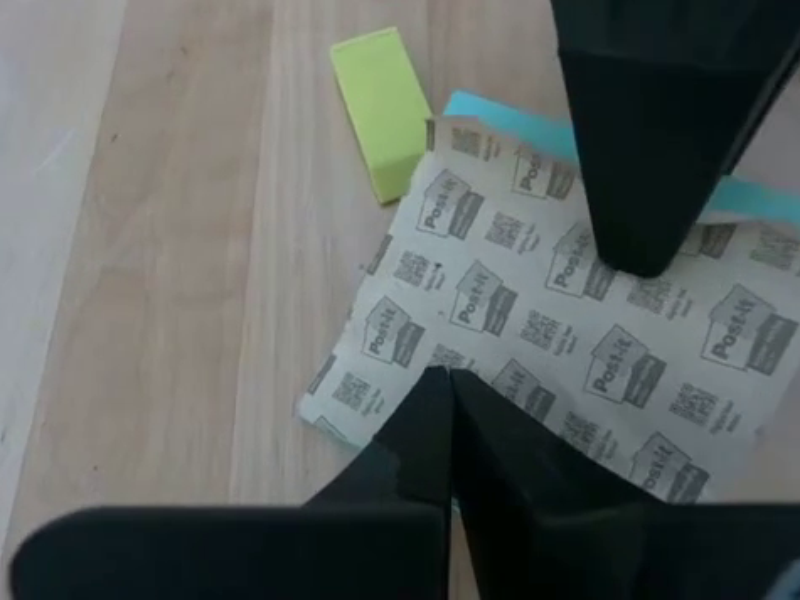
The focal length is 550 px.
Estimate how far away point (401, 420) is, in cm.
8.2
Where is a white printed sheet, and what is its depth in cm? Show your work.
Location: (645, 364)
Opposite edges: (369, 267), (772, 411)
Size in the image = √((772 − 369)² + (411 − 267)²) = 428 px
Actual size ≈ 7.5 cm
Depth = focal length × actual size / size in the image = 550 × 7.5 / 428 = 9.6 cm
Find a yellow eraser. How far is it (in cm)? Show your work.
Location: (388, 108)
Opposite edges: (354, 126), (426, 101)
Size in the image = √((426 − 354)² + (126 − 101)²) = 76 px
Actual size ≈ 1.6 cm
Depth = focal length × actual size / size in the image = 550 × 1.6 / 76 = 11.6 cm
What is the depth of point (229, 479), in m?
0.097
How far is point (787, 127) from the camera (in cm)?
10.9
